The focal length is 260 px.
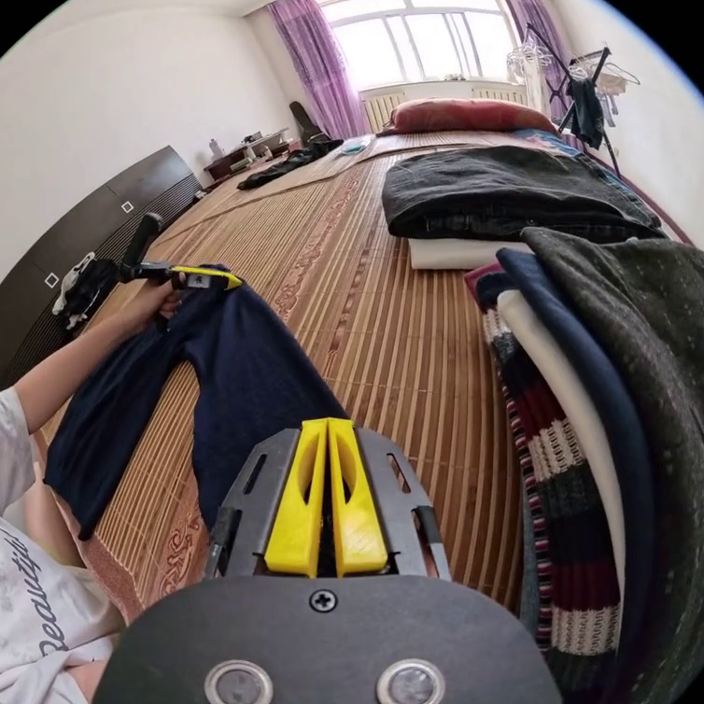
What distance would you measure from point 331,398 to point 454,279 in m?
0.219

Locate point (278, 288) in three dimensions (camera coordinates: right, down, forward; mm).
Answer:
(-117, -106, 410)

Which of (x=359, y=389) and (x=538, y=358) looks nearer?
(x=538, y=358)

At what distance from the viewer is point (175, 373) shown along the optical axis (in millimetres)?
407

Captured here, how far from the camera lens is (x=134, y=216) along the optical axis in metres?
1.500

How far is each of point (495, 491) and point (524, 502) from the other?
1.03 inches

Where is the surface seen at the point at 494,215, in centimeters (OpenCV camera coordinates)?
(19.1, -18.7, 30.3)

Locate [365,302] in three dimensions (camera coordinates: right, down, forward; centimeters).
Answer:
(1.7, -6.0, 31.9)

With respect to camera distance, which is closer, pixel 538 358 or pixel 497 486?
pixel 538 358

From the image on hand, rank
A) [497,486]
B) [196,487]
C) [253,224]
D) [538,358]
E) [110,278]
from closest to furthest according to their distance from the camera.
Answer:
[538,358], [497,486], [196,487], [253,224], [110,278]

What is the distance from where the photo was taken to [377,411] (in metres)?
0.226

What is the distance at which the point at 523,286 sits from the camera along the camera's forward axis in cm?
12.8

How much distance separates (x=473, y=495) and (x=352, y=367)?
6.31 inches

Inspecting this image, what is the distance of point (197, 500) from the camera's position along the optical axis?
0.677 ft

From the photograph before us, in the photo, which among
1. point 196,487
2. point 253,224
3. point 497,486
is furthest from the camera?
point 253,224

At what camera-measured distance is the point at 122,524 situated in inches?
9.19

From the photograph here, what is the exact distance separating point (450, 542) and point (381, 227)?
0.453 metres

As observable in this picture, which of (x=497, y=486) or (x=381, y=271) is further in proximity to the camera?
(x=381, y=271)

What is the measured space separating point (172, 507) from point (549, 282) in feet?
1.286

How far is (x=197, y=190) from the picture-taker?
202.6 centimetres

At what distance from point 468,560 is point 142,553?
0.384 m

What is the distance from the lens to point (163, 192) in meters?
1.707

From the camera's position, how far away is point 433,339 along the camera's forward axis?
0.870 ft
